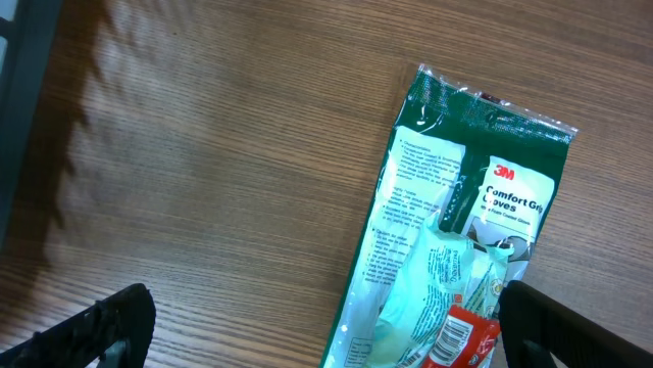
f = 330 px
**Question:** How far is the packet seen at x=459, y=128 beyond where the jaws currently end, along the gripper axis? Round it. Reply in plain English.
**Answer:** The packet seen at x=459, y=128: 17 cm.

**Question:** how do i move the hand so it points straight at the packet seen at x=459, y=128, left/right and up/down
Round it. Reply in plain English.
**Answer:** Needs 10 cm right and 0 cm up to point at the packet seen at x=459, y=128.

